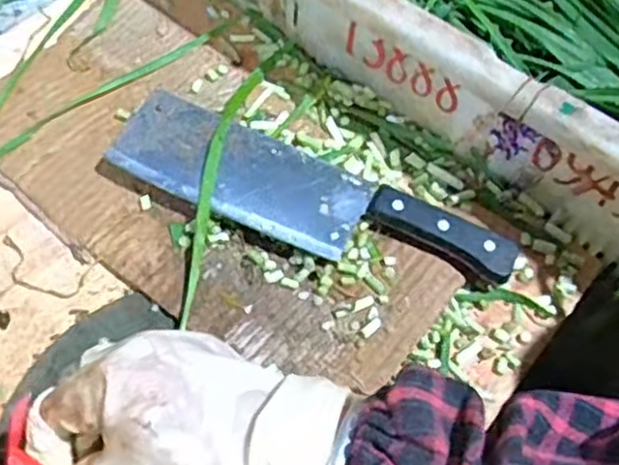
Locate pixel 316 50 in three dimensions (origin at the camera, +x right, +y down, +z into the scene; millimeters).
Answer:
(6, -141, 536)

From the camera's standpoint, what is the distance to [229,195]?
1.493 ft

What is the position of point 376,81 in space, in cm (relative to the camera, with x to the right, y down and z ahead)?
(5.0, -11.2, 51.6)

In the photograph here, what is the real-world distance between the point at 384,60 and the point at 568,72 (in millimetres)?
157

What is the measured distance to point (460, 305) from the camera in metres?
0.45

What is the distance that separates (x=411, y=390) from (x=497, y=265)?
0.630 feet

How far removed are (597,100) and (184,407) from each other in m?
0.40

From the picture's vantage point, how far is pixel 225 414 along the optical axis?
28.5 cm

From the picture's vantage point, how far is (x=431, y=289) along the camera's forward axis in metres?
0.45

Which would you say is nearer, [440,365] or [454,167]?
[440,365]

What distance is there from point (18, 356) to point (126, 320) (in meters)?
0.07

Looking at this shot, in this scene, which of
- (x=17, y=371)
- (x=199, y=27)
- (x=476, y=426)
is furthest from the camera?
(x=199, y=27)

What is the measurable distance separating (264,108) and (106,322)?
18.7 centimetres

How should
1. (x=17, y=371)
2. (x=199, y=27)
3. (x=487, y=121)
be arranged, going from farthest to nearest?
(x=199, y=27) → (x=487, y=121) → (x=17, y=371)

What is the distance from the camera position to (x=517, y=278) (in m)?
0.47

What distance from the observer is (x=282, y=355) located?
422 mm

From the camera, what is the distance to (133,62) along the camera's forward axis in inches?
20.66

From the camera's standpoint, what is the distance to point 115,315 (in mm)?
433

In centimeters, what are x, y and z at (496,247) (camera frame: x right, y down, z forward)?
(11.9, 0.9, 44.4)

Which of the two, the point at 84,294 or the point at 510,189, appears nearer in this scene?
the point at 84,294

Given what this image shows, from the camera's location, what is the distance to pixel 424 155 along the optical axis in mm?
503

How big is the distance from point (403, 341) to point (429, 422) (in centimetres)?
17.1

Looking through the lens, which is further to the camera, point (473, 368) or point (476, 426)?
point (473, 368)
